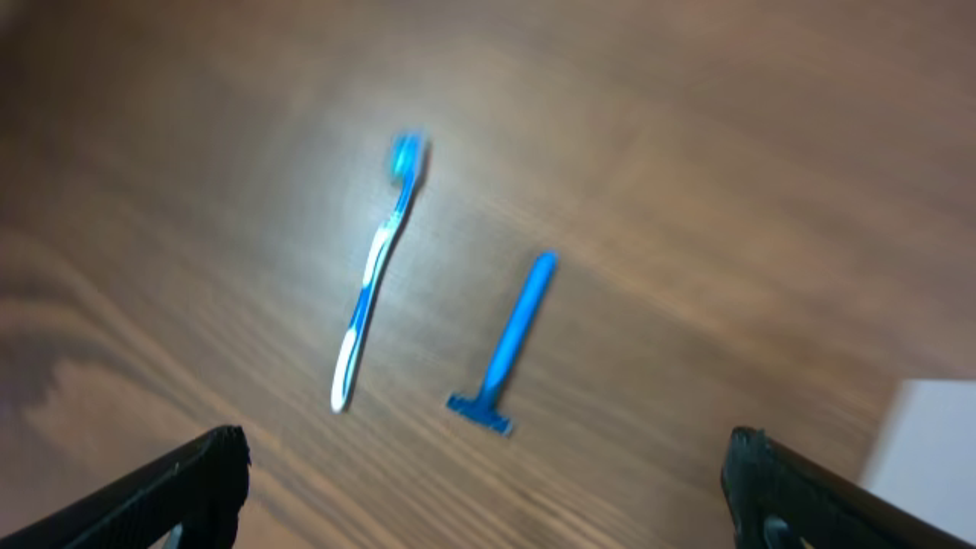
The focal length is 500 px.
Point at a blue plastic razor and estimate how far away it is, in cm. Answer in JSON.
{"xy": [476, 409], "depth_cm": 29.8}
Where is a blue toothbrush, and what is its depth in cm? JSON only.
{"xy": [407, 145], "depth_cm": 33.4}
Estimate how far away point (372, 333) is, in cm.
32.1
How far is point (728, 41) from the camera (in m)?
0.349
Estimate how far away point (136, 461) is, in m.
0.313
